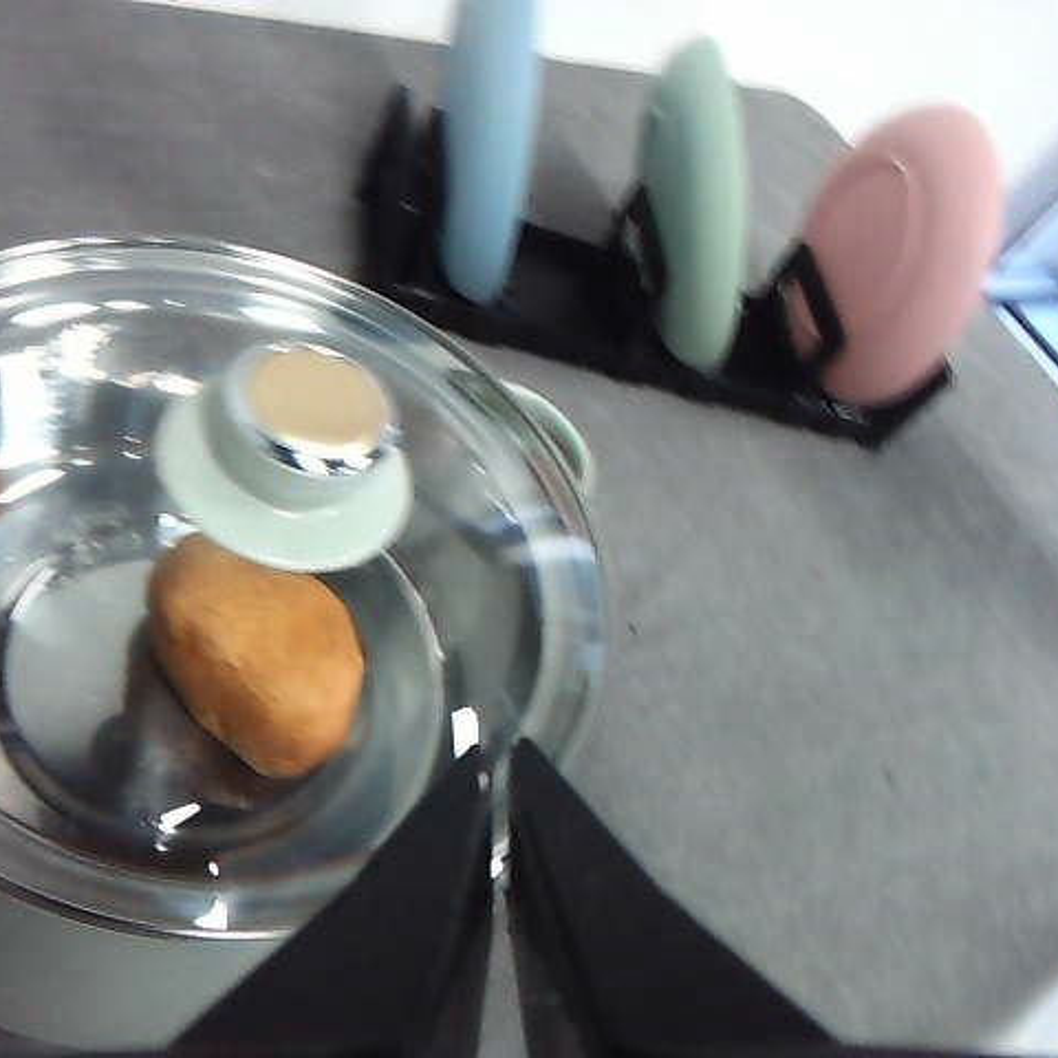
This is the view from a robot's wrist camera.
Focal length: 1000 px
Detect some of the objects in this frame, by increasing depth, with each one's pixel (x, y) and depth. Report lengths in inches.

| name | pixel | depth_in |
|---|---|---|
| blue plate | [492, 62] | 18.3 |
| green plate | [693, 148] | 21.5 |
| pink plate | [902, 232] | 24.8 |

